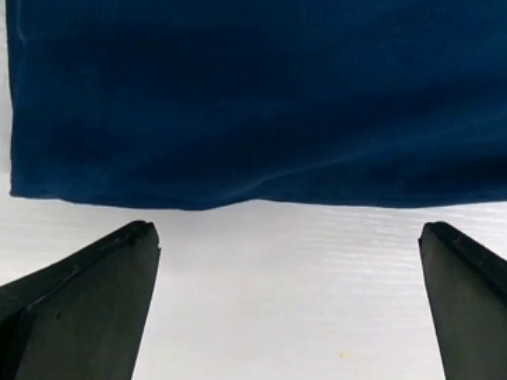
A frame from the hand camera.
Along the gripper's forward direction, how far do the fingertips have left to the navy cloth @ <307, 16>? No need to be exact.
2 inches
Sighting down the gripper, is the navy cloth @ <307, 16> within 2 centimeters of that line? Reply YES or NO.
NO
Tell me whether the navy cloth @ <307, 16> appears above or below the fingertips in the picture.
above
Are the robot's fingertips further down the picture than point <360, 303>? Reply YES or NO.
NO
